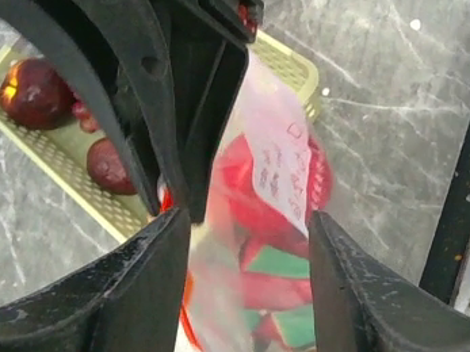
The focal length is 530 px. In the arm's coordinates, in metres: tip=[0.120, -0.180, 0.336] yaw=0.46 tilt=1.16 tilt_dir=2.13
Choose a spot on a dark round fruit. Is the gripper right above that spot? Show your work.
Dark round fruit: pixel (37, 98)
Going straight down, the gripper lands at: (366, 281)
Error right in the image: about -0.295 m
Error up in the image: about 0.168 m
Image right, in the arm's axes = (cos(yaw), sin(yaw)) = (cos(0.46), sin(0.46)) = (0.896, 0.444)
Image up, in the arm's axes = (-sin(yaw), cos(yaw)) = (-0.444, 0.896)
Move = error right * image right + error up * image up = -0.295 * (0.896, 0.444) + 0.168 * (-0.444, 0.896) = (-0.339, 0.020) m
Target = tip + move = (0.120, -0.180) + (-0.339, 0.020) = (-0.219, -0.160) m
Length of the move = sqrt((-0.339)^2 + 0.020^2) = 0.340 m
Lined up (within 0.02 m)? 0.340 >= 0.02, so no
